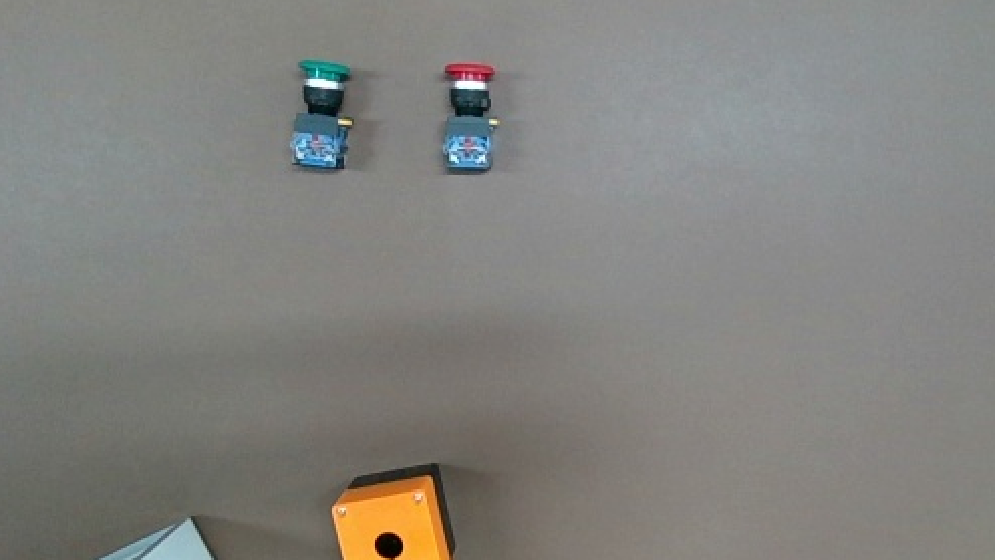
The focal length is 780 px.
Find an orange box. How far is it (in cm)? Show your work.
Pixel: (393, 514)
Endpoints: (339, 542), (450, 522)
Apparent size = sqrt((450 - 339)^2 + (542 - 522)^2) = 113 px
Real size: about 8.5 cm
Depth = focal length * real size / apparent size = 780 * 8.5 / 113 = 58.7 cm
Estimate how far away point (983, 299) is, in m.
0.641
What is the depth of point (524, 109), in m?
0.611
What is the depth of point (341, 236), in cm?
62.1
